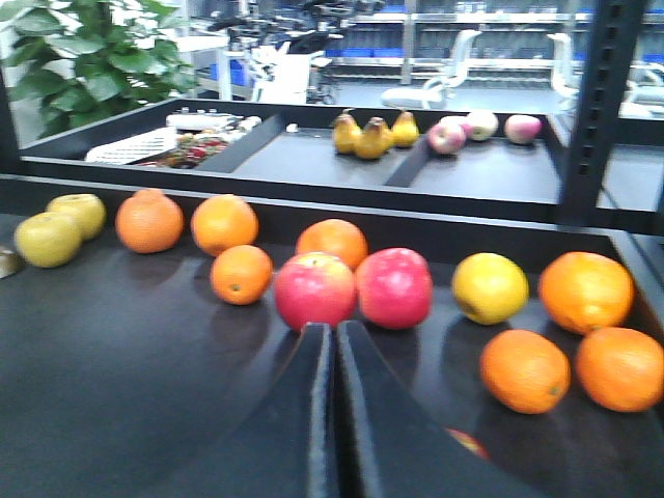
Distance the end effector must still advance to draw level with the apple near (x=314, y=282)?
39.8 cm

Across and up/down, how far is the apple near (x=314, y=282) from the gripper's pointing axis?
left by 1.5 cm, down by 17.9 cm

